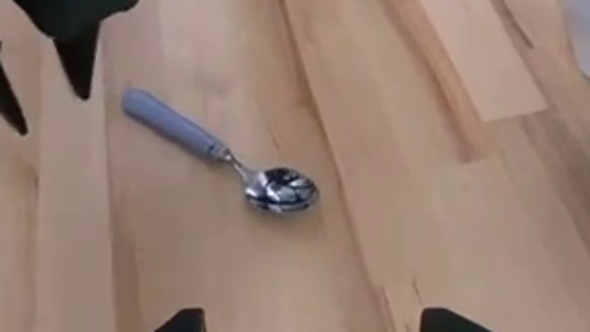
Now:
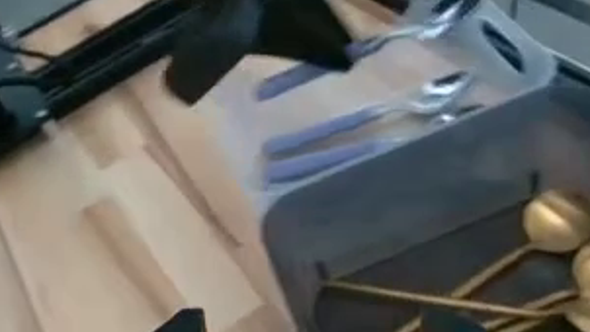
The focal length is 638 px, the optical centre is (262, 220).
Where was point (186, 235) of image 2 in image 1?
[474, 18]
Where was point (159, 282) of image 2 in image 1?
[434, 51]
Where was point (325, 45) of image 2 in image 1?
out of view
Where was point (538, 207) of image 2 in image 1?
out of view
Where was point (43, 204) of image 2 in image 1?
out of view
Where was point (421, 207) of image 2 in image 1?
out of view
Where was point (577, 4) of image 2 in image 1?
out of view
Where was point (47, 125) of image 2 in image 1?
out of view
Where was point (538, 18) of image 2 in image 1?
out of view
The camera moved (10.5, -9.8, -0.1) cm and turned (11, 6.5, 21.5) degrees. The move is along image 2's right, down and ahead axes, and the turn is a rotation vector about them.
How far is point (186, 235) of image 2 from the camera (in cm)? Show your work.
In image 1: (474, 18)
Lens distortion: small
Without the rotation = (474, 18) rotated by (-11, -6.5, -21.5) degrees = (330, 102)
Parallax in x = 330 - 186 = 144 px
Pixels from centre = 330 - 262 = 68 px
Depth = (focal length × move right - pixels from centre × move ahead) / parallax = (638 × 10.5 - 68 × (-0.1)) / 144 = (6699 - (-6.8)) / 144 = 6705.8 / 144 = 46.6 cm
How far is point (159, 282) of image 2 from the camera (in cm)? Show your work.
In image 1: (434, 51)
Lens distortion: small
Without the rotation = (434, 51) rotated by (-11, -6.5, -21.5) degrees = (308, 142)
Parallax in x = 308 - 159 = 149 px
Pixels from centre = 308 - 262 = 46 px
Depth = (focal length × move right - pixels from centre × move ahead) / parallax = (638 × 10.5 - 46 × (-0.1)) / 149 = (6699 - (-4.6)) / 149 = 6703.6 / 149 = 45.0 cm
